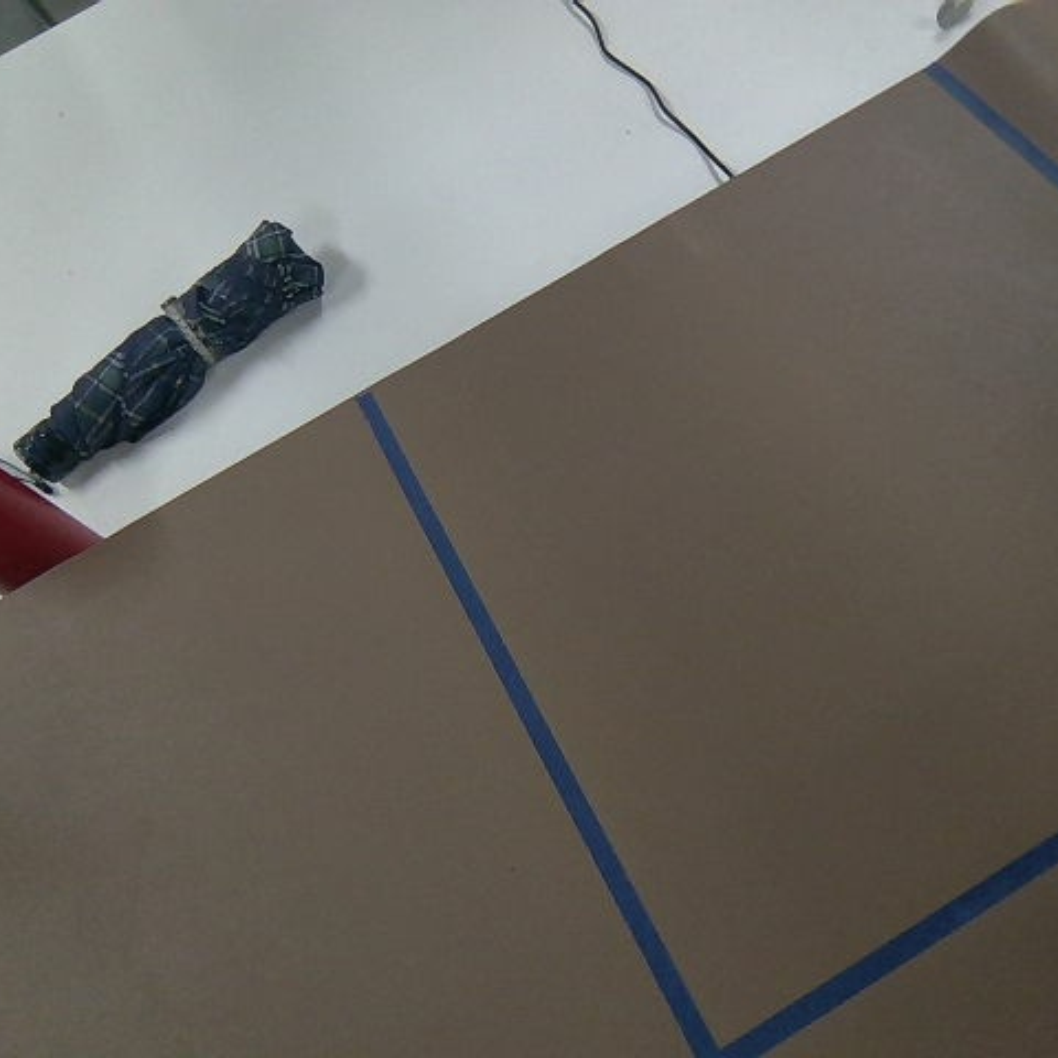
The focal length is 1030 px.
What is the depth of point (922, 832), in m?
0.444
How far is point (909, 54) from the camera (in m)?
0.784
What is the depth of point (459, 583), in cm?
53.6
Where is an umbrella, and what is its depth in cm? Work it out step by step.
Pixel: (153, 373)
Edges: (33, 470), (301, 251)
Apparent size = sqrt((301 - 33)**2 + (470 - 251)**2) = 346 px
True size ~ 24.5 cm
Distance from the camera = focal length * true size / apparent size = 1030 * 24.5 / 346 = 72.9 cm
